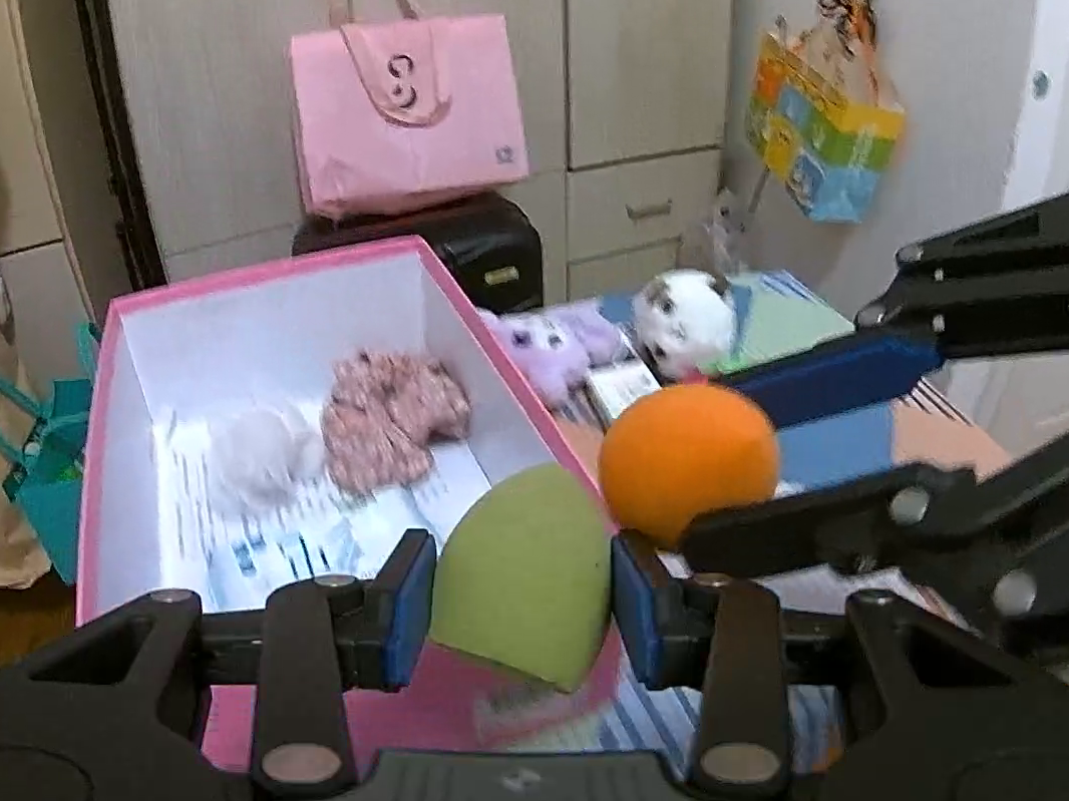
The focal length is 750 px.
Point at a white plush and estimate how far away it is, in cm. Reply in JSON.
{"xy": [683, 312], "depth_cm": 47.3}
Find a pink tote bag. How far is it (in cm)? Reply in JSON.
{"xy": [409, 117], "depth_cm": 97.5}
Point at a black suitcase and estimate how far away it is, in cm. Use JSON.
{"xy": [482, 240], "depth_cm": 101.9}
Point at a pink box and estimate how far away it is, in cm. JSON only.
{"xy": [187, 353], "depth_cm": 43.7}
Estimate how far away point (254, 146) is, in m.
1.016
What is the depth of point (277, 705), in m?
0.071
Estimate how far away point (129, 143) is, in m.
1.010
